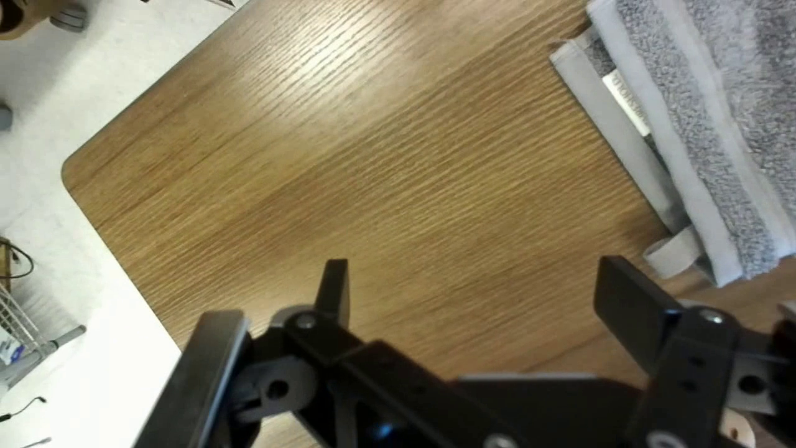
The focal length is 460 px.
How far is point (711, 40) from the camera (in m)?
0.23
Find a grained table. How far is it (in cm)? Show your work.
Position in the image: (348, 199)
Endpoints: (63, 172), (639, 193)
Apparent span = √((639 - 63)² + (193 - 172)²) = 576 px
Physical span ≈ 39.6 cm
Distance from the camera = focal length × physical span / apparent span = 460 × 39.6 / 576 = 31.6 cm
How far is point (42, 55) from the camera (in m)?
1.08
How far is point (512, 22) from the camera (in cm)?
25.5
